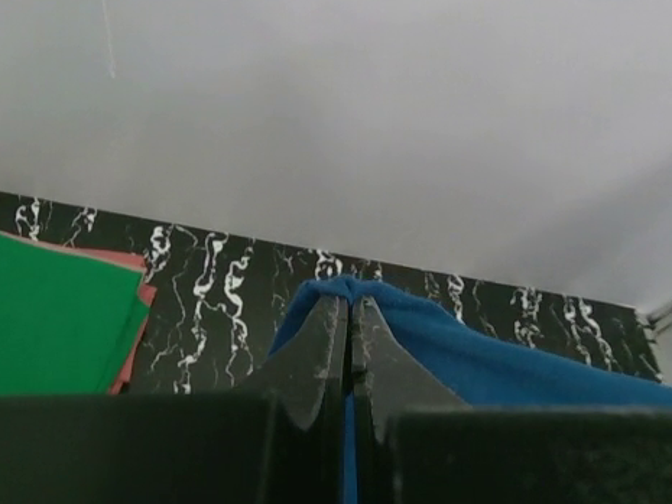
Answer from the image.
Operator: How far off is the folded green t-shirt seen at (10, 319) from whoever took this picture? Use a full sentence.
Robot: Along the camera's viewing axis, the folded green t-shirt seen at (10, 319) is 23.6in out.
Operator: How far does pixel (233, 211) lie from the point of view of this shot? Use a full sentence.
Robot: From the viewpoint of this photo, pixel (233, 211) is 30.5in away.
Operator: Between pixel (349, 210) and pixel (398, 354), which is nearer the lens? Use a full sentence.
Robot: When pixel (398, 354) and pixel (349, 210) are compared by distance to the camera, the closer is pixel (398, 354).
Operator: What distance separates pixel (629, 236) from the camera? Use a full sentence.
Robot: From the viewpoint of this photo, pixel (629, 236) is 32.9in away.
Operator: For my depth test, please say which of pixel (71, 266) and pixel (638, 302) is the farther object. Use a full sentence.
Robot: In terms of distance to the camera, between pixel (71, 266) and pixel (638, 302) the larger belongs to pixel (638, 302).
